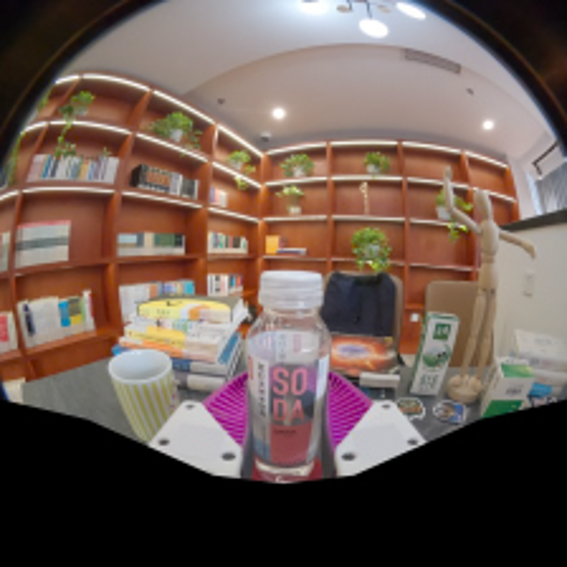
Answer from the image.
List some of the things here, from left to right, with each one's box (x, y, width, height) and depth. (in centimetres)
wooden bookshelf: [0, 73, 519, 307]; 250.0 cm
striped cup: [109, 349, 71, 94]; 15.9 cm
book: [111, 332, 132, 45]; 31.5 cm
book: [137, 296, 106, 28]; 39.3 cm
green potted plant: [149, 111, 53, 36]; 120.7 cm
green potted plant: [276, 185, 28, 30]; 228.6 cm
green potted plant: [281, 154, 33, 23]; 218.1 cm
book: [329, 334, 68, 43]; 34.7 cm
green potted plant: [352, 228, 40, 45]; 194.5 cm
green potted plant: [364, 152, 26, 23]; 187.0 cm
green white box: [410, 311, 48, 84]; 26.2 cm
green potted plant: [435, 187, 38, 56]; 166.9 cm

